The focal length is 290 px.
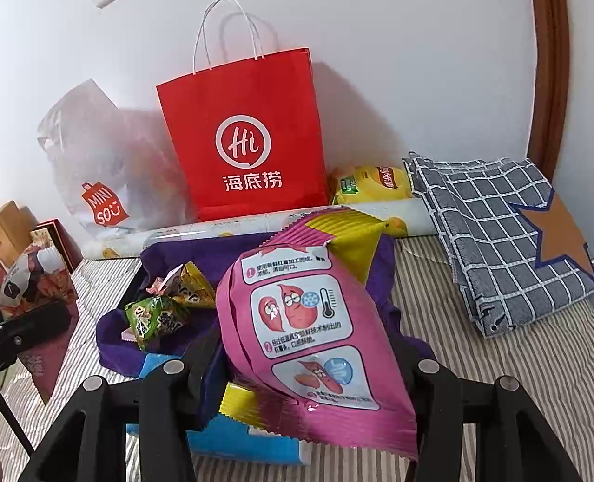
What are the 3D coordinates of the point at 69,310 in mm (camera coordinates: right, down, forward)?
(-129, 40, 120)

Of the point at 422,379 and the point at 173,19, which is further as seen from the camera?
the point at 173,19

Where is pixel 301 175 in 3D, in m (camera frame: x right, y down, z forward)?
(0.006, -0.096, 0.415)

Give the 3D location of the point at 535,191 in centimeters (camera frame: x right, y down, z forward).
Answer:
(39.8, -8.2, 34.9)

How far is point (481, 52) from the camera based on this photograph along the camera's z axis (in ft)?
1.133

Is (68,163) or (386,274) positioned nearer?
(386,274)

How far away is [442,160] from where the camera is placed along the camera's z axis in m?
0.493

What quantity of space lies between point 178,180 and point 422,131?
1.514 ft

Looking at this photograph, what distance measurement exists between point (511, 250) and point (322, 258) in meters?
0.350

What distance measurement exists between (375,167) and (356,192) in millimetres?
90

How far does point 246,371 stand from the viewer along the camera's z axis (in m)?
0.079

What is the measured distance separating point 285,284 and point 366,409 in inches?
1.71

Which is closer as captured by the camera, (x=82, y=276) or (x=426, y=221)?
(x=426, y=221)

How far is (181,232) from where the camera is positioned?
0.428 meters

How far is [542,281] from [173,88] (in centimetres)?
56.3

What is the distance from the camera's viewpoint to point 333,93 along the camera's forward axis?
0.438 meters

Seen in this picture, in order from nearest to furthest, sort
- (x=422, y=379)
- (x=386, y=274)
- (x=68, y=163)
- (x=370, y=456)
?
(x=422, y=379) → (x=370, y=456) → (x=386, y=274) → (x=68, y=163)

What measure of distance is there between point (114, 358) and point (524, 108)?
79.2 cm

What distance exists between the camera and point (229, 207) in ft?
1.525

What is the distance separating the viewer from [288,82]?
32.6 cm

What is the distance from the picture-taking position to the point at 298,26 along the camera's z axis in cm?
36.2

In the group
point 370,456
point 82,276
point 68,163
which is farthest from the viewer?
point 82,276

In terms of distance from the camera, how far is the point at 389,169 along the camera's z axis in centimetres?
49.3
